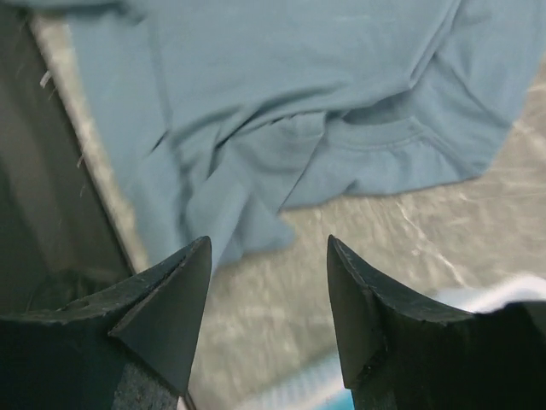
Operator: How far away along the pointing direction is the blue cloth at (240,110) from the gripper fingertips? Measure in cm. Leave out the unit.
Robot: 20.2
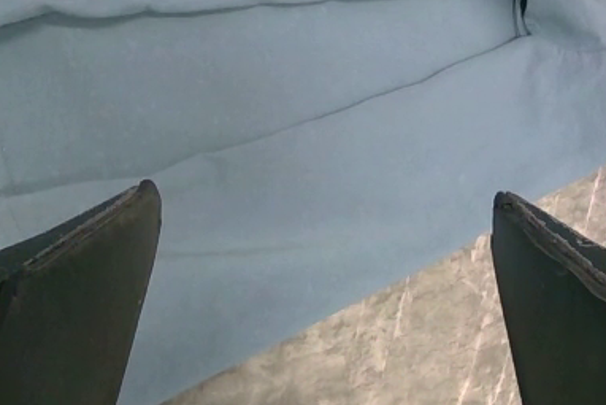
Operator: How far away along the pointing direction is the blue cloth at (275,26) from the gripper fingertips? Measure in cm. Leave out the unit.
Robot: 19.1
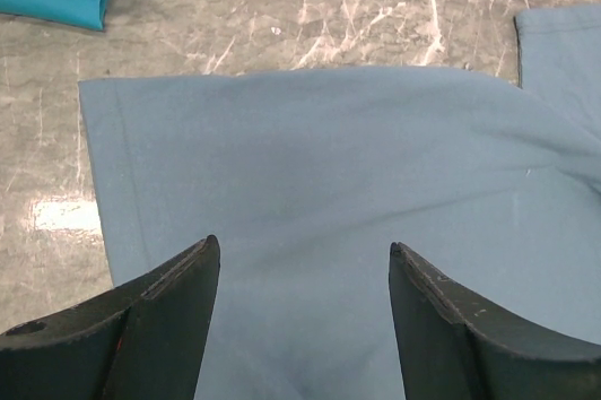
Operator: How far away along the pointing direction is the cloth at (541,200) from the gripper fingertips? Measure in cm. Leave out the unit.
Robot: 17.3
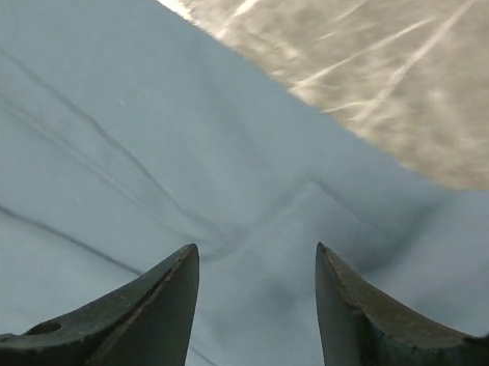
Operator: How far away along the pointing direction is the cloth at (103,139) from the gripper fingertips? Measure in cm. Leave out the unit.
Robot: 11.7
